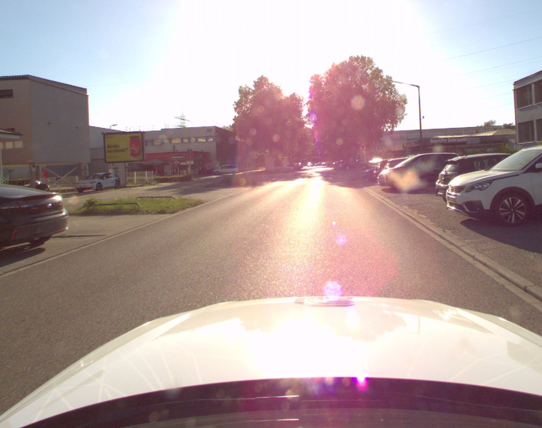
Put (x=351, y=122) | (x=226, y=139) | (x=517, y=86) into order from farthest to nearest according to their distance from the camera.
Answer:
(x=226, y=139), (x=351, y=122), (x=517, y=86)

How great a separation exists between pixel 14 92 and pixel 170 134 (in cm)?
3577

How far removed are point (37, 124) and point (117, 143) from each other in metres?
6.25

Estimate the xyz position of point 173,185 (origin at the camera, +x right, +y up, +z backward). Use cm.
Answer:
(-880, 276, -3468)

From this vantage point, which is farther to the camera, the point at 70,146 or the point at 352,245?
the point at 70,146

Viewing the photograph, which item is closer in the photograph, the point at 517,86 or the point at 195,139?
the point at 517,86

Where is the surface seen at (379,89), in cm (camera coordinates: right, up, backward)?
(2017, 2244, -6113)

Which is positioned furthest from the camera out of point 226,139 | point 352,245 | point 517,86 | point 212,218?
point 226,139

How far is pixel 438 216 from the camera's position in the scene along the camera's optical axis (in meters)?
8.84

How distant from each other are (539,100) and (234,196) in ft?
85.9

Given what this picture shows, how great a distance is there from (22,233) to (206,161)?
5673cm

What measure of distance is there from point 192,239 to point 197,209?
6.58 metres

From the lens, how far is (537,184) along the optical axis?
667 centimetres

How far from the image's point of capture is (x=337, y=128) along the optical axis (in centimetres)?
5831

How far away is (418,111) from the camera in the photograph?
3169cm

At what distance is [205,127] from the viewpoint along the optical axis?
65.1 metres

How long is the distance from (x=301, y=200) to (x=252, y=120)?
53982mm

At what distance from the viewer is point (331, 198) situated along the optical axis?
15351mm

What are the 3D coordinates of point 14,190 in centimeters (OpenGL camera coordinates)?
(-538, 57, -847)

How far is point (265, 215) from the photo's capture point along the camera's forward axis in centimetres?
1108

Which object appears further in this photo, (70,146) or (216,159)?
(216,159)

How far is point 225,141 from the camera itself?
7226cm

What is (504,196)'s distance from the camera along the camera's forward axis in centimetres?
680
